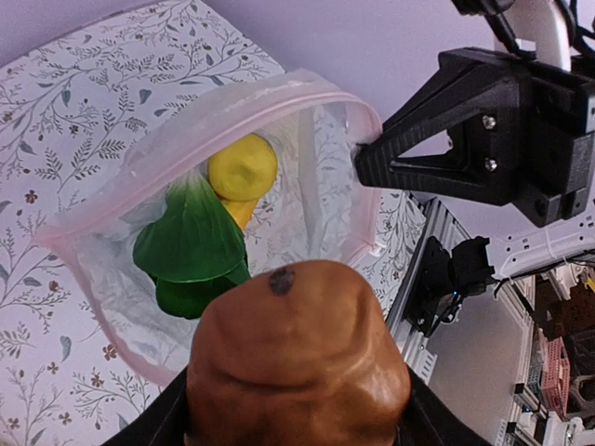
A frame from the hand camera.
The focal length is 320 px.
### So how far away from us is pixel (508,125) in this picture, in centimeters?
Approx. 11.0 centimeters

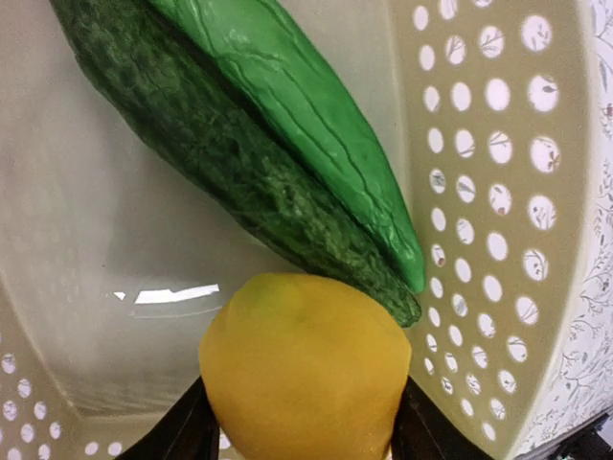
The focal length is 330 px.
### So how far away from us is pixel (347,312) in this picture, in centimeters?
Approx. 7.5 centimeters

